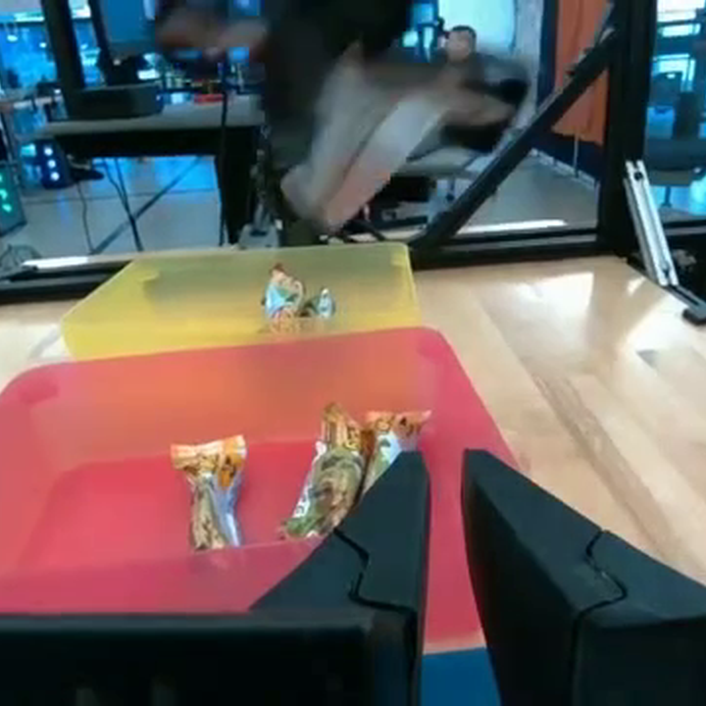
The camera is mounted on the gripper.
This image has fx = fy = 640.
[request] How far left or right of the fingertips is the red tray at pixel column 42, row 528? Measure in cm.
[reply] Should be 19.5 cm left.
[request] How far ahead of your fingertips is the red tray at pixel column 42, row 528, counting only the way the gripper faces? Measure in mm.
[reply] The red tray at pixel column 42, row 528: 195 mm.
